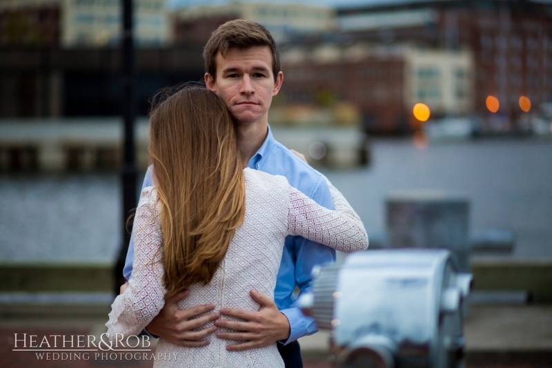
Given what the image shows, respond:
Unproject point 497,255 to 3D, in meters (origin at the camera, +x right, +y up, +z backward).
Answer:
(4.61, -1.48, -13.92)

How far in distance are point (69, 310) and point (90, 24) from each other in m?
67.7

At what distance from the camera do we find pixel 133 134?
686 cm

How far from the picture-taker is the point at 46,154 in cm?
6216

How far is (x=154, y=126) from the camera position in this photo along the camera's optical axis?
2.00 m

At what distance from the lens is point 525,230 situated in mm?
23797

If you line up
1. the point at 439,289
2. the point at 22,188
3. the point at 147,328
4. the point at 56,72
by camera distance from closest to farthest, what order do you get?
1. the point at 439,289
2. the point at 147,328
3. the point at 22,188
4. the point at 56,72

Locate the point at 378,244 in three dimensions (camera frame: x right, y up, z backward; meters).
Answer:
(1.32, -0.77, -8.66)

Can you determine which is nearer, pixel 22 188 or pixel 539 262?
pixel 539 262

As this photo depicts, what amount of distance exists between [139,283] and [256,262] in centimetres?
33

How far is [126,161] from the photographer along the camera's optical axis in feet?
21.9

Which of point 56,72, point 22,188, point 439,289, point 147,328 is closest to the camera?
point 439,289

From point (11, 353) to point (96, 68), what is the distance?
186 ft

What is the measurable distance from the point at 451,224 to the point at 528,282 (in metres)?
1.26

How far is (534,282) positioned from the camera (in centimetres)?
729

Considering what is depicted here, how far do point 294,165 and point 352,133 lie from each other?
6425cm

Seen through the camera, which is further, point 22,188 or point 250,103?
point 22,188

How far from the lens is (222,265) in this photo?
1904 millimetres

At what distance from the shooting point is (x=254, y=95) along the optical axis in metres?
2.11

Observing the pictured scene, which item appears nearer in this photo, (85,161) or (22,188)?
(22,188)

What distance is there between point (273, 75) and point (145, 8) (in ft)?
252

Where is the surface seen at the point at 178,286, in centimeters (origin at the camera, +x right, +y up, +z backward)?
(-28, -29, -190)

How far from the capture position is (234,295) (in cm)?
193
